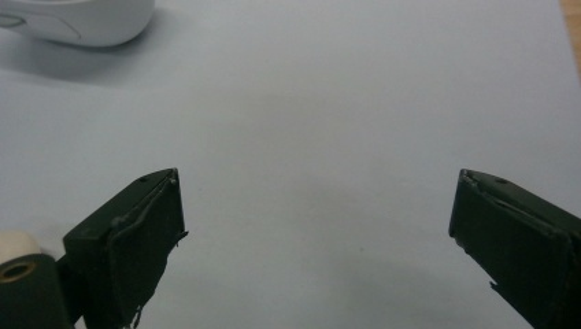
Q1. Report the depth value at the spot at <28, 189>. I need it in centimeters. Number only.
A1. 17.3

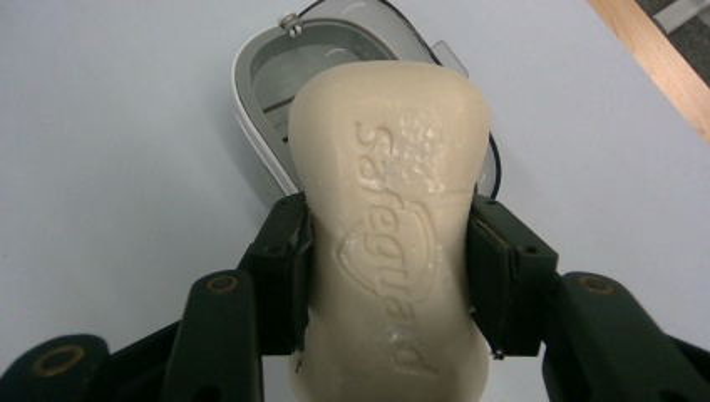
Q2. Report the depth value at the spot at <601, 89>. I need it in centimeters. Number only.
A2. 23.9

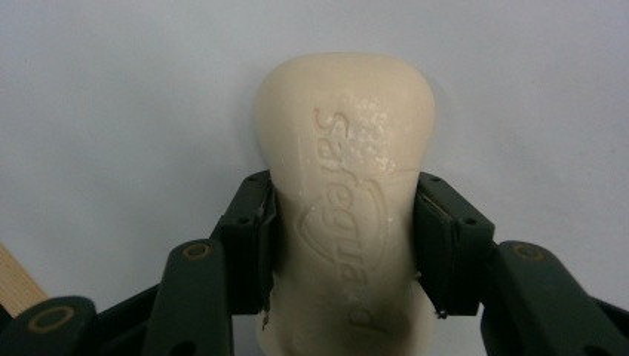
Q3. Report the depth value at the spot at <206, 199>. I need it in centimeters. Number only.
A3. 11.4

